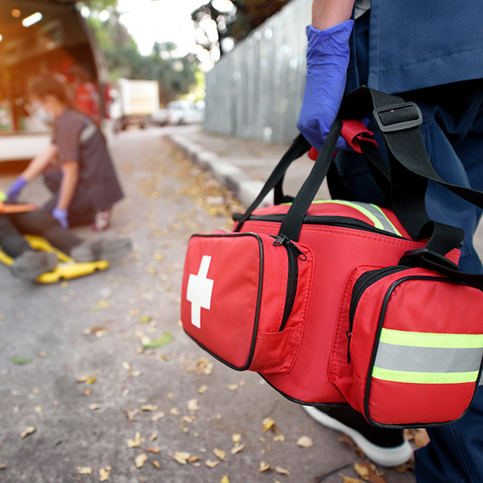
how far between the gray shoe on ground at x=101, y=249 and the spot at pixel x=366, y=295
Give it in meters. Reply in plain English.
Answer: The 3D distance between the gray shoe on ground at x=101, y=249 and the spot at pixel x=366, y=295 comes to 1.417 meters.
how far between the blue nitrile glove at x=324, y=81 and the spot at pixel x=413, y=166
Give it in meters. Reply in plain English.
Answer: The 3D distance between the blue nitrile glove at x=324, y=81 and the spot at pixel x=413, y=166 comes to 0.231 meters.
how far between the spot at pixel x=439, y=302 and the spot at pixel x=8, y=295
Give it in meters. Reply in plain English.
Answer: The 3D distance between the spot at pixel x=439, y=302 and the spot at pixel x=8, y=295 comes to 1.516 meters.
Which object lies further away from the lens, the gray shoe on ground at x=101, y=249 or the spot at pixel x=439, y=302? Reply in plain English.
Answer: Looking at the gray shoe on ground at x=101, y=249 and the spot at pixel x=439, y=302, the one further back is the gray shoe on ground at x=101, y=249.
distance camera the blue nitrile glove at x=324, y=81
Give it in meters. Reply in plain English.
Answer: The camera's distance to the blue nitrile glove at x=324, y=81 comes out to 1.081 meters.
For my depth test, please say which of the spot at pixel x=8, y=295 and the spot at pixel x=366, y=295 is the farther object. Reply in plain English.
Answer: Comparing how far the spot at pixel x=8, y=295 and the spot at pixel x=366, y=295 are from the camera, the farther is the spot at pixel x=8, y=295.
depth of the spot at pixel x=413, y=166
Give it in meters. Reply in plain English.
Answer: Seen from the camera, the spot at pixel x=413, y=166 lies at a depth of 0.969 meters.
